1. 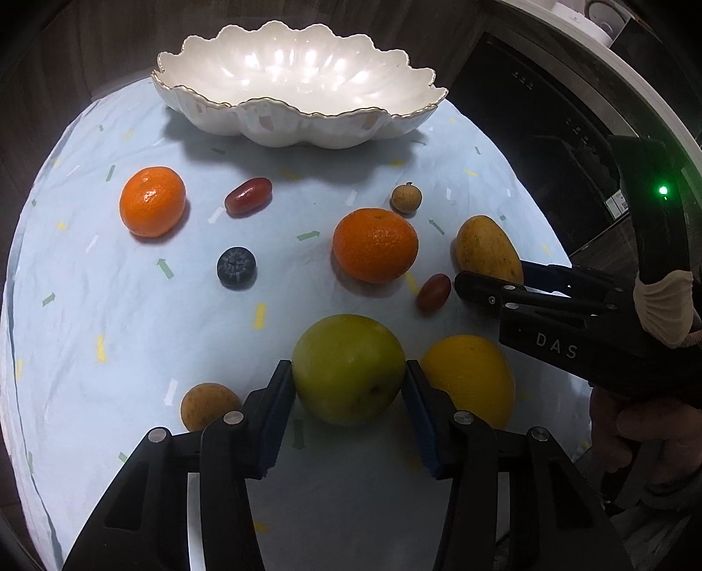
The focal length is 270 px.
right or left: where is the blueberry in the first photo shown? left
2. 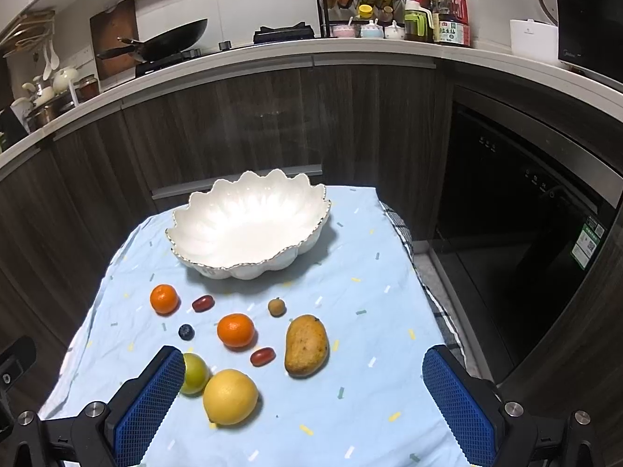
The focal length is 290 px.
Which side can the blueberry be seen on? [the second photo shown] left
